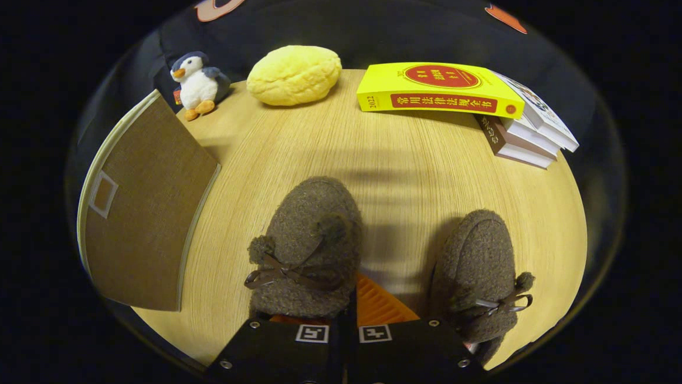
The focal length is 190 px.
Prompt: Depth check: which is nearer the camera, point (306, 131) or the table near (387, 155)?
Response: table near (387, 155)

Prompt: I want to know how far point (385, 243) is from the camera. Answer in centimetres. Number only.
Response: 18.2

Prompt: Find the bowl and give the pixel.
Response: Can't see any bowl

